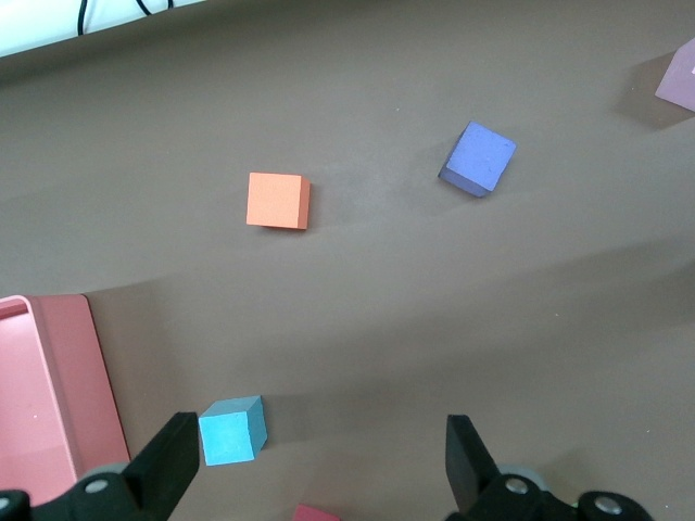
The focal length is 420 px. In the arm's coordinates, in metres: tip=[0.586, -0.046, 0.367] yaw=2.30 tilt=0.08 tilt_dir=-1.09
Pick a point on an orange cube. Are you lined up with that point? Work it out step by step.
Orange cube: pixel (277, 202)
Going straight down, the gripper lands at: (367, 293)
Offset right in the image ≈ -0.097 m
Offset up in the image ≈ 0.114 m
Image right, in the arm's axes = (cos(yaw), sin(yaw)) = (cos(2.30), sin(2.30)) = (-0.666, 0.746)
Image up, in the arm's axes = (-sin(yaw), cos(yaw)) = (-0.746, -0.666)
Move = offset right × image right + offset up × image up = -0.097 × (-0.666, 0.746) + 0.114 × (-0.746, -0.666) = (-0.020, -0.148) m
Target = tip + move = (0.586, -0.046) + (-0.020, -0.148) = (0.566, -0.194) m
Distance to move = √((-0.020)² + (-0.148)²) = 0.149 m
Lined up (within 0.02 m)? 0.149 ≥ 0.02, so no
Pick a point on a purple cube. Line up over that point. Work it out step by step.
Purple cube: pixel (477, 159)
Going straight down, the gripper lands at: (367, 293)
Offset right in the image ≈ 0.128 m
Offset up in the image ≈ 0.155 m
Image right, in the arm's axes = (cos(yaw), sin(yaw)) = (cos(2.30), sin(2.30)) = (-0.666, 0.746)
Image up, in the arm's axes = (-sin(yaw), cos(yaw)) = (-0.746, -0.666)
Move = offset right × image right + offset up × image up = 0.128 × (-0.666, 0.746) + 0.155 × (-0.746, -0.666) = (-0.201, -0.008) m
Target = tip + move = (0.586, -0.046) + (-0.201, -0.008) = (0.385, -0.054) m
Distance to move = √((-0.201)² + (-0.008)²) = 0.201 m
Lined up to begin with (within 0.02 m)? 0.201 ≥ 0.02, so no
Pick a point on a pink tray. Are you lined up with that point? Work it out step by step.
Pink tray: pixel (54, 391)
Going straight down, the gripper lands at: (367, 293)
Offset right in the image ≈ -0.345 m
Offset up in the image ≈ -0.092 m
Image right, in the arm's axes = (cos(yaw), sin(yaw)) = (cos(2.30), sin(2.30)) = (-0.666, 0.746)
Image up, in the arm's axes = (-sin(yaw), cos(yaw)) = (-0.746, -0.666)
Move = offset right × image right + offset up × image up = -0.345 × (-0.666, 0.746) + (-0.092) × (-0.746, -0.666) = (0.298, -0.196) m
Target = tip + move = (0.586, -0.046) + (0.298, -0.196) = (0.884, -0.242) m
Distance to move = √(0.298² + (-0.196)²) = 0.357 m
Lined up (within 0.02 m)? 0.357 ≥ 0.02, so no
